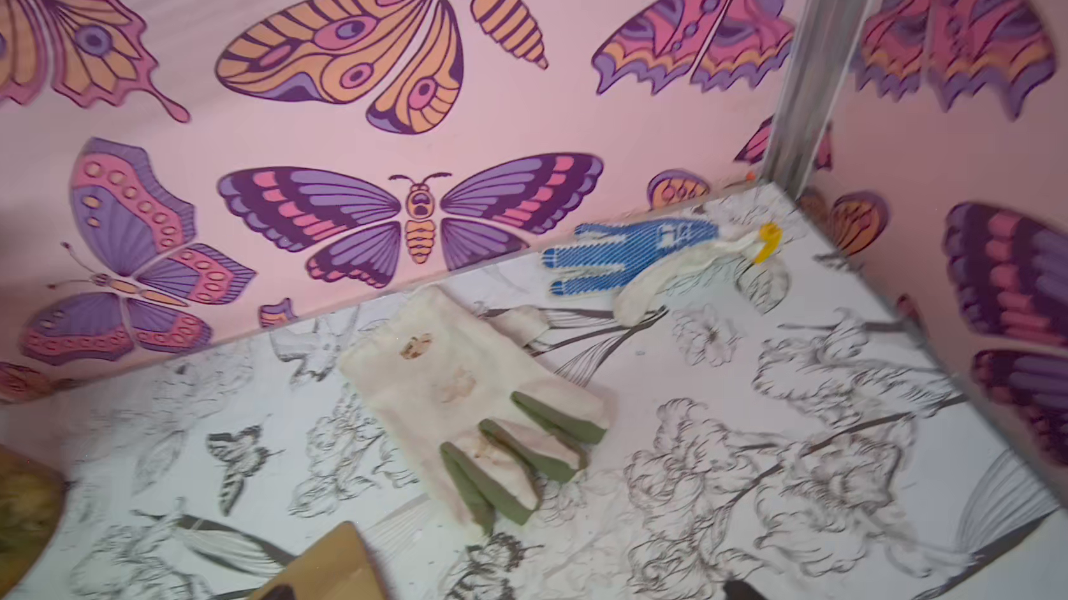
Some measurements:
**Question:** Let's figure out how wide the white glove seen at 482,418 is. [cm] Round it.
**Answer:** About 13 cm

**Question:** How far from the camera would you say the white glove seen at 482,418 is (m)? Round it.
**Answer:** About 0.37 m

